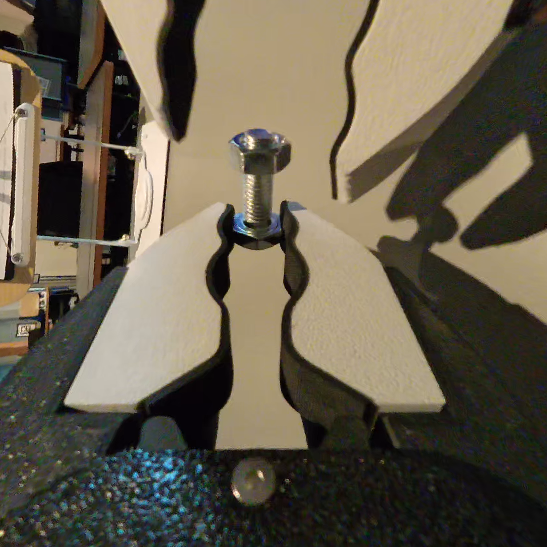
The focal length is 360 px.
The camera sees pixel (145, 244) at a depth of 50.8 cm.
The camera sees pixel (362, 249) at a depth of 10.5 cm.
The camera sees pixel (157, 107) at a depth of 9.3 cm.
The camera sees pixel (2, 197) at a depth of 45.2 cm.
